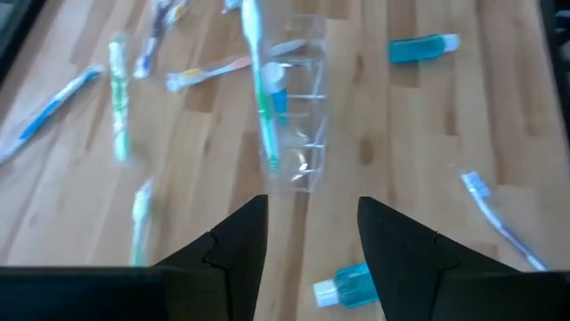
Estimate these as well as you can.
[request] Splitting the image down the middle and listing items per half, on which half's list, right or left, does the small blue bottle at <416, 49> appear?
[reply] right
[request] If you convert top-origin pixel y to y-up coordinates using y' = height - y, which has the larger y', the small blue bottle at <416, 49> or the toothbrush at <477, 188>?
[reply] the small blue bottle
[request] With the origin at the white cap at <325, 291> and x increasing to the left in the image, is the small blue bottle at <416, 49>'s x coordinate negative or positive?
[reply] negative
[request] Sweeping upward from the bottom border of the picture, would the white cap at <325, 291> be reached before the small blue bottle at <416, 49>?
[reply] yes
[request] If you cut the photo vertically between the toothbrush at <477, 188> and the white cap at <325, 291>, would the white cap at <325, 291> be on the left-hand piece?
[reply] yes
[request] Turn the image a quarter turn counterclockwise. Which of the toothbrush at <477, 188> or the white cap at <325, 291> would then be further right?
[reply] the white cap
